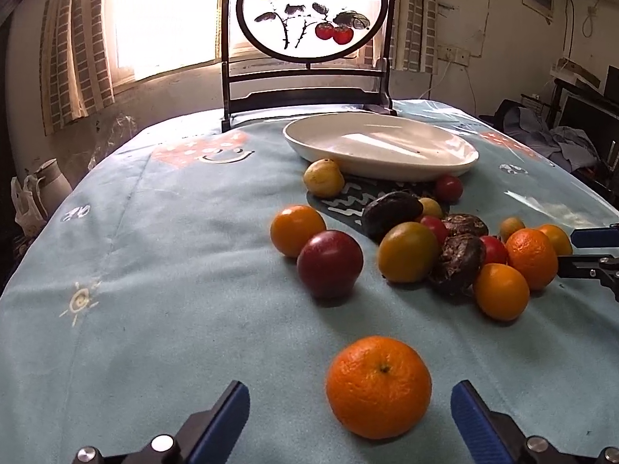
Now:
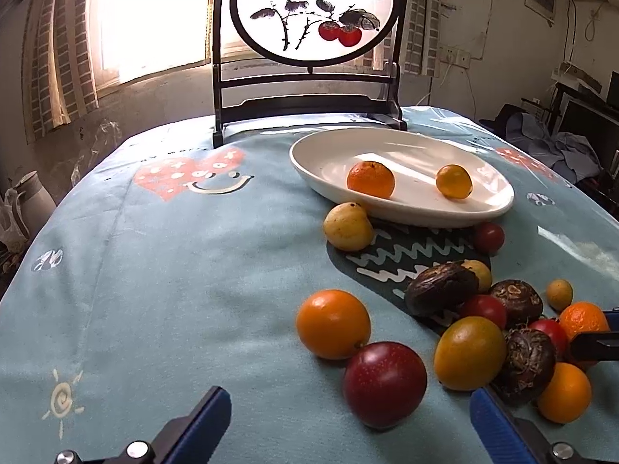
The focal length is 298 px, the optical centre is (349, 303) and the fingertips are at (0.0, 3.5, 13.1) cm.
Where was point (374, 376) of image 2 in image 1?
[318, 252]
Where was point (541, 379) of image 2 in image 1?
[469, 266]
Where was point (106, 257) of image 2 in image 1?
[128, 207]
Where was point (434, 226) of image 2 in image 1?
[399, 180]
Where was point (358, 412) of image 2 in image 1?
[305, 279]
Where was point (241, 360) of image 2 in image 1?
[227, 260]
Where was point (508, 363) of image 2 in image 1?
[439, 257]
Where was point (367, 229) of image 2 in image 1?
[337, 177]
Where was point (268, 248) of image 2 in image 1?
[259, 195]
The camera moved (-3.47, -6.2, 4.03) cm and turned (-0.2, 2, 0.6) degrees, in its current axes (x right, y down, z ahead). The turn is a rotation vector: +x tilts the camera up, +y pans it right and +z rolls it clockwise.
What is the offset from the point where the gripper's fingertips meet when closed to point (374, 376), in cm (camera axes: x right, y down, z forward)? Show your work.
Match in image 1: (318, 252)
Lens distortion: small
Corrected for the turn = (318, 252) rotated by (0.2, -2, -0.6) degrees = (307, 251)
Disparity in y = 251 - 376 = -125 px
Pixels from centre = 251 - 303 = -52 px
Depth = (focal length * move down - pixels from centre * move ahead) / disparity = (298 * (-6.2) - (-52) * 4.03) / (-125) = (-1847.6 - (-209.56)) / (-125) = -1638.04 / (-125) = 13.1 cm
Right of the camera = (x - centre x) * depth / focal length = (374 - 349) * 13.1 / 298 = 1.1 cm
Down from the camera = (y - centre y) * depth / focal length = (376 - 303) * 13.1 / 298 = 3.2 cm
Offset = (right, down, depth) - fingertips = (1.1, 3.2, 13.1) - (0.0, 3.5, 13.1) = (1.1, -0.3, 0.0) cm
If I closed now, would that point be between the fingertips? yes
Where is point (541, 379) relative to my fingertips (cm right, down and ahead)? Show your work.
Match in image 1: (469, 266)
Lens distortion: too large to triangulate
Depth by eye ~ 12.6 cm
Right of the camera ~ 9.9 cm
Down from the camera ~ 3.9 cm
Offset = (right, down, depth) - fingertips = (9.9, 3.9, 12.6) - (0.0, 3.5, 13.1) = (9.9, 0.4, -0.5) cm
If I closed now, would that point be between the fingertips? no
